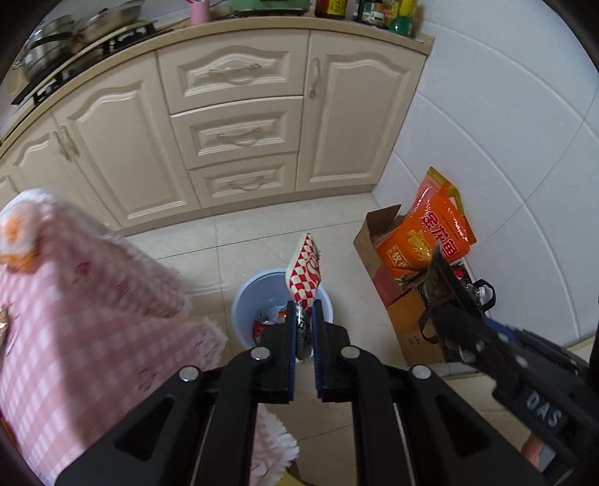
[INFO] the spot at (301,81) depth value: 541 mm.
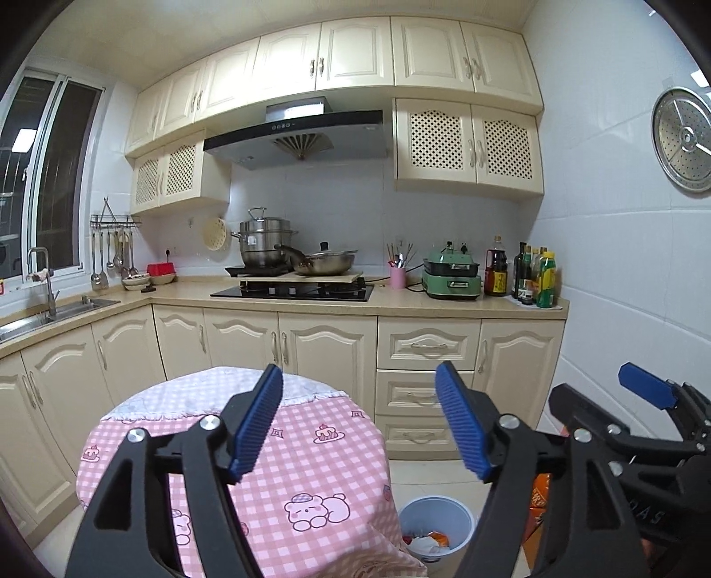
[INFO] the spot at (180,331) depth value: 1196 mm.
